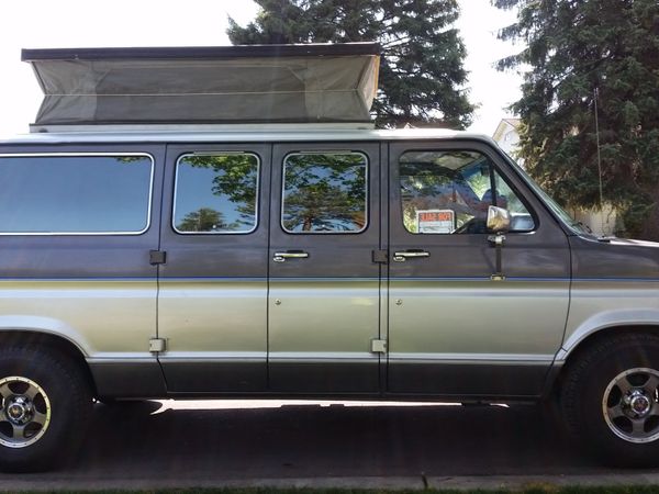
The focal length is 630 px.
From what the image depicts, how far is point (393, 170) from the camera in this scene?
4197 millimetres

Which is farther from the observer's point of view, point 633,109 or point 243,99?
point 633,109

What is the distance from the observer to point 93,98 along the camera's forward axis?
4516 mm

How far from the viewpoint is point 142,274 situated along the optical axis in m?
4.05

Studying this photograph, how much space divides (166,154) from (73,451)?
2079mm

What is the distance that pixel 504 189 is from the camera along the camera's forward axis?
4.16 m

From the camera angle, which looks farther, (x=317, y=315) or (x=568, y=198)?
(x=568, y=198)

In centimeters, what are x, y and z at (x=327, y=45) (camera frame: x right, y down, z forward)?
(-1, -139, 436)

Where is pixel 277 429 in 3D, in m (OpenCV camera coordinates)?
(-0.43, 1.49, 5.14)

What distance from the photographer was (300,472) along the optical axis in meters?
4.19

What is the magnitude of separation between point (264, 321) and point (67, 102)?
2.16m

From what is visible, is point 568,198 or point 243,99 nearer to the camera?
point 243,99

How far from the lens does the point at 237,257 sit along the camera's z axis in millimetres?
4067

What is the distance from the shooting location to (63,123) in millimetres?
4492

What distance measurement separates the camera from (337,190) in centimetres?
419

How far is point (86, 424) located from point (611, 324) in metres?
3.46

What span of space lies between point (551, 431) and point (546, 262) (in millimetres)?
1707

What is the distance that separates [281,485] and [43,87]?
3254 mm

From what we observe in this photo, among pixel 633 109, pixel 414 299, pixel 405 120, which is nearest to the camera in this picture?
pixel 414 299

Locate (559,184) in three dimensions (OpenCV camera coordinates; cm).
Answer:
(709, -191, 1967)

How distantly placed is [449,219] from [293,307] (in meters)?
1.16

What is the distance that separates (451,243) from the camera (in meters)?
4.06

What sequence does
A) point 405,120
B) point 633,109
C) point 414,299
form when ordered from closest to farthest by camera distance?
1. point 414,299
2. point 633,109
3. point 405,120
